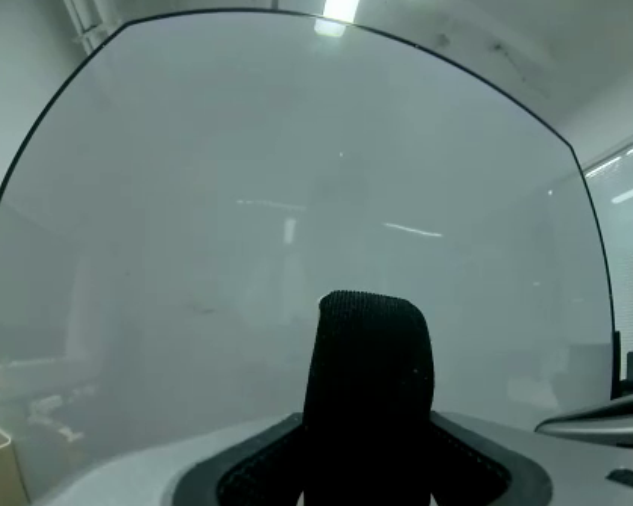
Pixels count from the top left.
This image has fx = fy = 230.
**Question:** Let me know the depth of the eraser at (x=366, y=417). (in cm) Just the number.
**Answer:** 8.1

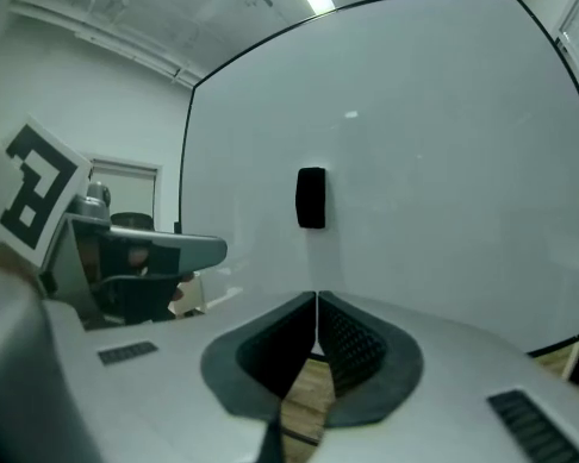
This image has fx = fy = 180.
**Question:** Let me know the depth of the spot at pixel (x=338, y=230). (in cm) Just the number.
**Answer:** 31.9

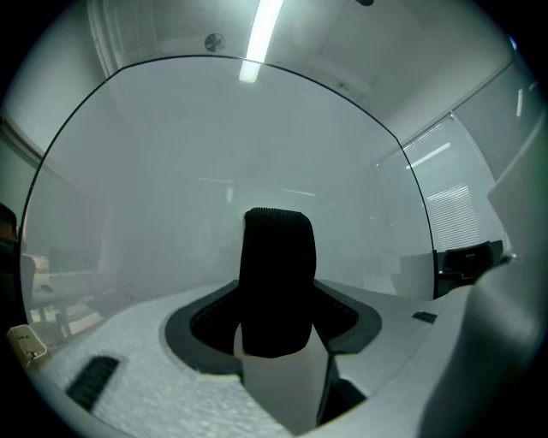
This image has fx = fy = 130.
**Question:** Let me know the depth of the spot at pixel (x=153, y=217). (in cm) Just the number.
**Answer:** 9.1

